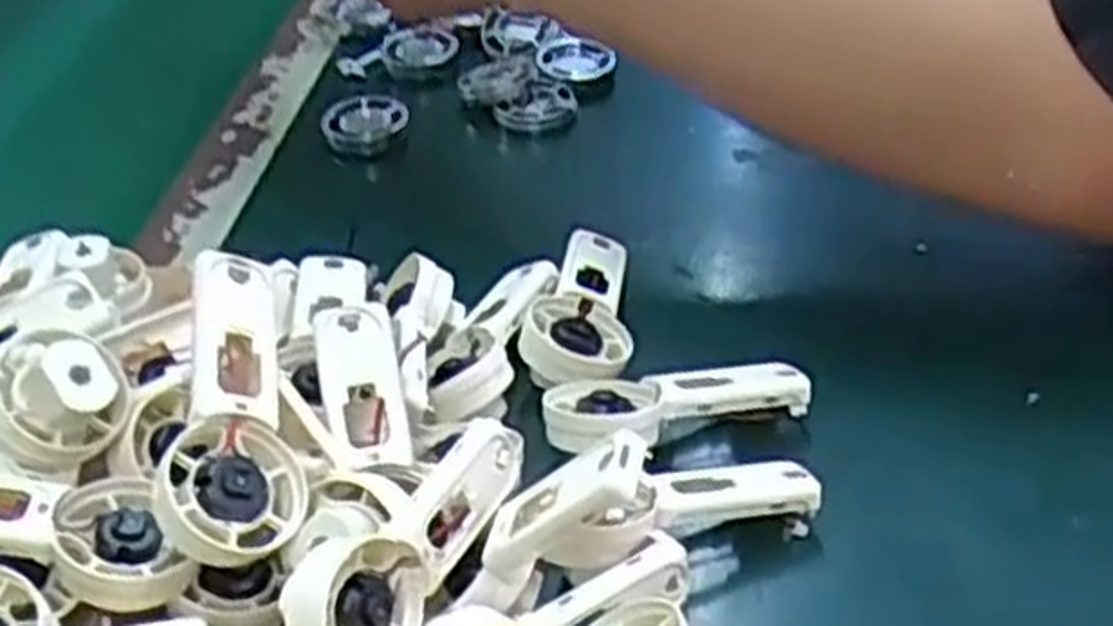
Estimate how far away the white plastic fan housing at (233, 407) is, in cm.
36.1
